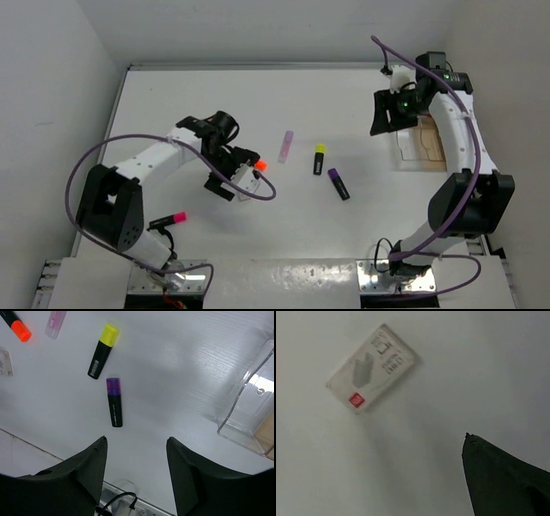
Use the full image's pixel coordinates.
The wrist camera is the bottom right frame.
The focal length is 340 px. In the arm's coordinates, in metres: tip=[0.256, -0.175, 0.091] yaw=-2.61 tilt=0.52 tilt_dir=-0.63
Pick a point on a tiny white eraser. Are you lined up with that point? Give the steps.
Tiny white eraser: at (371, 368)
Spot straight below the gripper: (397, 381)
Gap right in the picture ≈ -0.015 m
Gap up in the picture ≈ 0.012 m
Picture right, in the arm's axes = (cos(yaw), sin(yaw)) = (cos(-2.61), sin(-2.61)) = (-0.862, -0.507)
Picture up, in the arm's axes = (-sin(yaw), cos(yaw)) = (0.507, -0.862)
Move = gap right × picture right + gap up × picture up = -0.015 × (-0.862, -0.507) + 0.012 × (0.507, -0.862) = (0.019, -0.003) m
Goal = tip + move = (0.256, -0.175) + (0.019, -0.003) = (0.275, -0.178) m
Length of the move = √(0.019² + (-0.003)²) = 0.019 m
Lined up (within 0.02 m)? 0.019 < 0.02, so yes
